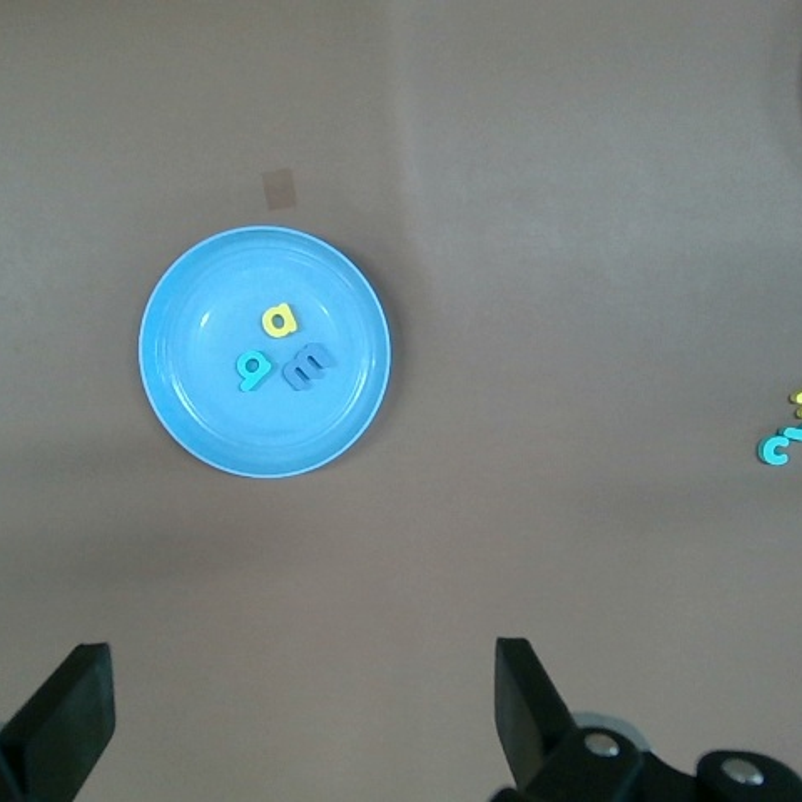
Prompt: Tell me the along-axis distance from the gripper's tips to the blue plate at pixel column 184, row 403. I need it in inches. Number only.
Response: 14.6

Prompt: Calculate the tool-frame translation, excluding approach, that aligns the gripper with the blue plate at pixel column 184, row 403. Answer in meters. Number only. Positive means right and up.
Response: (-0.124, 0.034)

